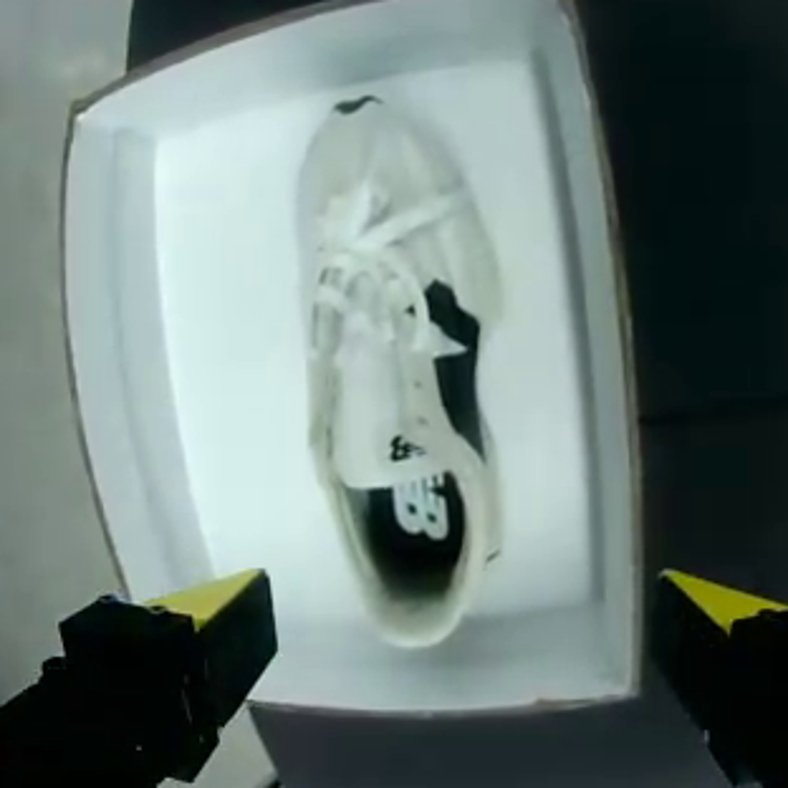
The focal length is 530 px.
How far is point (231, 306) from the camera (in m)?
0.329
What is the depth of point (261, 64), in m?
0.250
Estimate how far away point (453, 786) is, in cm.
37.7
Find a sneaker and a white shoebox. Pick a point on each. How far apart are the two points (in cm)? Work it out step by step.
Sneaker: at (402, 289), depth ≈ 24.2 cm
White shoebox: at (190, 352), depth ≈ 33.4 cm
Offset across the image ≈ 16.5 cm
Depth offset = 33.4 - 24.2 = 9.2 cm
Distance = sqrt(offset across the image^2 + depth offset^2) = sqrt(16.5^2 + 9.2^2) = 18.9 cm
